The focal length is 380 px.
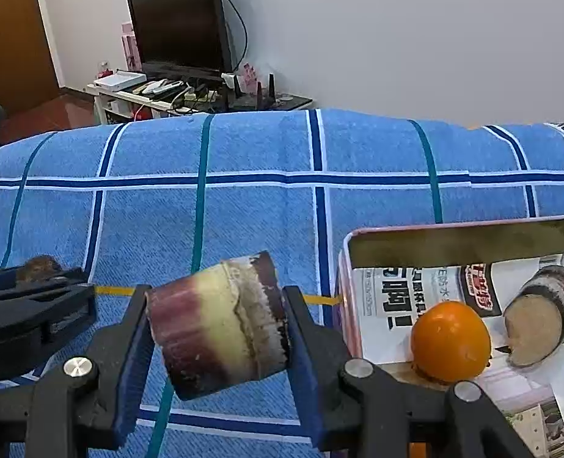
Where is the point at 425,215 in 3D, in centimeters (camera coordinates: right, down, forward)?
(9.4, -0.7, 23.1)

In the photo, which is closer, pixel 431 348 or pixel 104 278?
pixel 431 348

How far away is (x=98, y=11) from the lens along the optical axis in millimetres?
2309

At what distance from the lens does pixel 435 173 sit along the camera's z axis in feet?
0.781

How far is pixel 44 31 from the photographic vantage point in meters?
3.188

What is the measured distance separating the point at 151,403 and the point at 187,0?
1.779 meters

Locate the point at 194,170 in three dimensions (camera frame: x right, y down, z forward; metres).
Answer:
(-0.061, -0.041, 0.253)

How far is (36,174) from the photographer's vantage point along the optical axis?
25.8 centimetres

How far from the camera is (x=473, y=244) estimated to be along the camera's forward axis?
0.652 feet

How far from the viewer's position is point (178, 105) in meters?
1.505

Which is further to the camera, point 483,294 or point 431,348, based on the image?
point 483,294

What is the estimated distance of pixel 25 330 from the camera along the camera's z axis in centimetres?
9.7

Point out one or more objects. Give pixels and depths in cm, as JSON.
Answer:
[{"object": "tin", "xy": [479, 234], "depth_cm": 19.5}, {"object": "orange", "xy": [450, 342], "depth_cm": 15.0}]

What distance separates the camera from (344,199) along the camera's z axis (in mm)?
238

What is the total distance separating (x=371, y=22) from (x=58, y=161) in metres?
1.225

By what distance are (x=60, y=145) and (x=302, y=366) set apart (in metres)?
0.286

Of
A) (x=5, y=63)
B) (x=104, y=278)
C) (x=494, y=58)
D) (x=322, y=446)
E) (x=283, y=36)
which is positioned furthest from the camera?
(x=5, y=63)

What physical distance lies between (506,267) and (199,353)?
204mm
